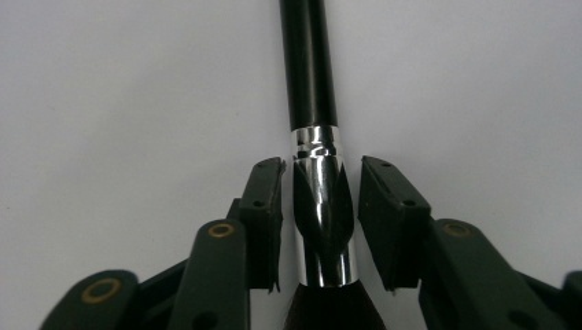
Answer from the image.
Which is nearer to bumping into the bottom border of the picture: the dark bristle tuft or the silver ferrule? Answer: the dark bristle tuft
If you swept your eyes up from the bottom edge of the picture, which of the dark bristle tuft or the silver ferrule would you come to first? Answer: the dark bristle tuft
